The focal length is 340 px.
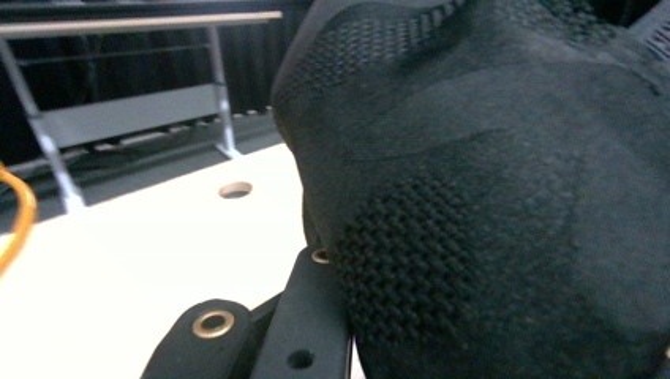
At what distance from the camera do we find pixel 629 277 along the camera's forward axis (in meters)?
0.05

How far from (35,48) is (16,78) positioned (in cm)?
29.1

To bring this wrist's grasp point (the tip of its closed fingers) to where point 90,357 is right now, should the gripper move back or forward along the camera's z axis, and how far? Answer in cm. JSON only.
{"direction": "forward", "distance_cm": 15.5}

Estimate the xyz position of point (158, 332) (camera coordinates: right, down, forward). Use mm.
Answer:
(-148, 122, 288)

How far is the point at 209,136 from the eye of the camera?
2.12 metres

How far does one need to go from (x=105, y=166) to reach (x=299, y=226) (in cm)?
177.9

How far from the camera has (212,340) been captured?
0.06 metres

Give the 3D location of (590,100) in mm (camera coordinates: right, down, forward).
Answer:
(49, -17, 64)

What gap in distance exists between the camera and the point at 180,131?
85.29 inches

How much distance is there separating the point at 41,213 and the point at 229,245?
4.943 ft

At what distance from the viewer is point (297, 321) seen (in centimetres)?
6.6

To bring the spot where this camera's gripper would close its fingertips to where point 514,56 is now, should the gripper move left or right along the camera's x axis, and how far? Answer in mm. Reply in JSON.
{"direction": "right", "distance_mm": 26}

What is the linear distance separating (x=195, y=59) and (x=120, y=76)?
1.257 feet

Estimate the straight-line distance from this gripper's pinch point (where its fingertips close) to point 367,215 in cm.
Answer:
4.5

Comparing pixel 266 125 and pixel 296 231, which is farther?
pixel 266 125

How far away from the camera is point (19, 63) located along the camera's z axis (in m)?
1.24

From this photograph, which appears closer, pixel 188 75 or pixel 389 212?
pixel 389 212

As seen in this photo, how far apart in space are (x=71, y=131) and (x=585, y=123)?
1769mm

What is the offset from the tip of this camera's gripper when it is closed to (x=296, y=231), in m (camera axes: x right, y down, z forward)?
(-0.055, 0.043, 0.292)

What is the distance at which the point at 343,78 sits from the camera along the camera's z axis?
0.08 m

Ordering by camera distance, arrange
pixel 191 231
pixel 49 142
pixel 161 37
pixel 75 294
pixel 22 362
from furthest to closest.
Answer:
pixel 161 37
pixel 49 142
pixel 191 231
pixel 75 294
pixel 22 362

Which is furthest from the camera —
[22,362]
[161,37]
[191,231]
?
[161,37]

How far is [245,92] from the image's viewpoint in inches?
88.60

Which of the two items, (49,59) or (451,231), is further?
(49,59)

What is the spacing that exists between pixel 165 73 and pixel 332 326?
2.04 m

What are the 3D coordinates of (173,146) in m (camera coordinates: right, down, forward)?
(-0.939, -0.252, 1.996)

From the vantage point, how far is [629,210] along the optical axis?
2.20 inches
